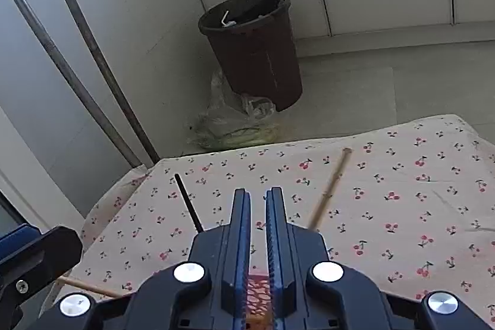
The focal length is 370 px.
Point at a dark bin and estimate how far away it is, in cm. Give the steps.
Position in the image: (256, 55)
Edge pixels: (217, 58), (295, 47)
Span in the image = √((295 − 217)² + (58 − 47)²) = 79 px
Actual span ≈ 21.3 cm
Distance = focal length × actual span / span in the image = 370 × 21.3 / 79 = 99.8 cm
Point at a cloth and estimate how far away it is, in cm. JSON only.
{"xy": [431, 208], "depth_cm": 36.8}
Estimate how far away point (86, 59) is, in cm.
70.6
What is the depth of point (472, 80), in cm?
92.2
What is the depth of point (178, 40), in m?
1.046
